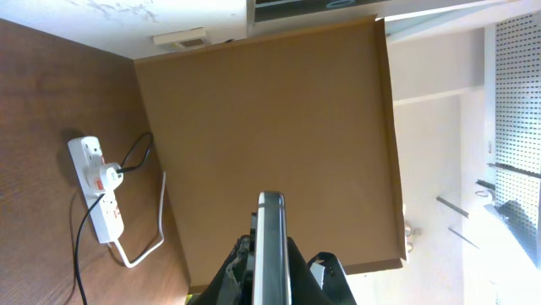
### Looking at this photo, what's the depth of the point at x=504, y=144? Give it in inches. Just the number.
81.2

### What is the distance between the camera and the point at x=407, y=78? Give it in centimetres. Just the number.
222.0

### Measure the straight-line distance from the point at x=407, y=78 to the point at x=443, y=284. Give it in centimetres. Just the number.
230.2

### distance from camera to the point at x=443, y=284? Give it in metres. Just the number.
2.968

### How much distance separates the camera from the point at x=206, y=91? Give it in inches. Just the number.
35.0

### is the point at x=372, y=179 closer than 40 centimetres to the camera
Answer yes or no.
no

